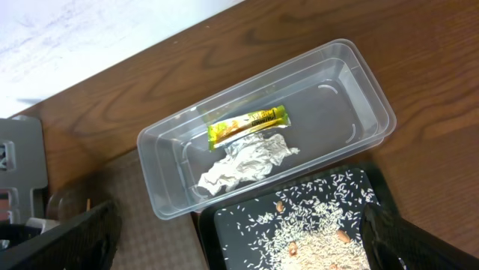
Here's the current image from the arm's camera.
### how far forward must the claw go to be level with the black tray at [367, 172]
Give it in inches. Use a full sentence.
Measured along the approach axis, the fingertips are short of the black tray by 9.0 inches.

### From the jaws, how far left or right is the black tray, in inches? Use a full sentence.
Lining my fingers up with the black tray takes a sideways move of 7.4 inches to the right.

